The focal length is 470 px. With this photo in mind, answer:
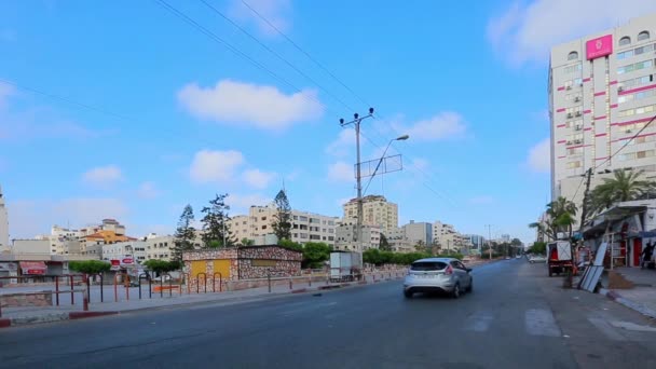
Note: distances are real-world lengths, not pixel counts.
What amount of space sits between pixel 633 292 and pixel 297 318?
13.4 m

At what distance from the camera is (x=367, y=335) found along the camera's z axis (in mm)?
9781

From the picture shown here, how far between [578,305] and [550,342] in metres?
7.56

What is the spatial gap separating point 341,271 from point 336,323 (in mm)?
19887

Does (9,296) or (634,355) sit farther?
(9,296)

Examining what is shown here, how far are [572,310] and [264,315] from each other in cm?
914

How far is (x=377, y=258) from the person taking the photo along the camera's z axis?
72.6 metres

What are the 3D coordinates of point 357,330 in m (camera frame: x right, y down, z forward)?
(0.66, 3.23, 10.38)

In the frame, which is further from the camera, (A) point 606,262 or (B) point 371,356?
(A) point 606,262

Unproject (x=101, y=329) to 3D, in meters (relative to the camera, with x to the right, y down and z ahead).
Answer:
(-5.56, 3.57, 11.57)

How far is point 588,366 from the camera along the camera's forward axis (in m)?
6.96

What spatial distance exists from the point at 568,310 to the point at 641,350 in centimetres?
622

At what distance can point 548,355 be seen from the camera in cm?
767

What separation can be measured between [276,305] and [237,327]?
5967 mm

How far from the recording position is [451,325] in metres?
10.9

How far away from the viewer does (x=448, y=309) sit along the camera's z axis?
14273mm

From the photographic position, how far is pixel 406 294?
738 inches

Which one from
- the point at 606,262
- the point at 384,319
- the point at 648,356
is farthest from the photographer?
the point at 606,262

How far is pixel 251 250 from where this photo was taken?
32.4m

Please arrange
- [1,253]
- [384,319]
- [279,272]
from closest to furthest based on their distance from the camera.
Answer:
[384,319] < [279,272] < [1,253]

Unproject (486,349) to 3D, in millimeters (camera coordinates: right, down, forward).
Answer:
(2745, 2857, 8164)

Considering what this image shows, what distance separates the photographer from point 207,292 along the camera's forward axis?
25219mm

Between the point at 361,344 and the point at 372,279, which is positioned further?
the point at 372,279
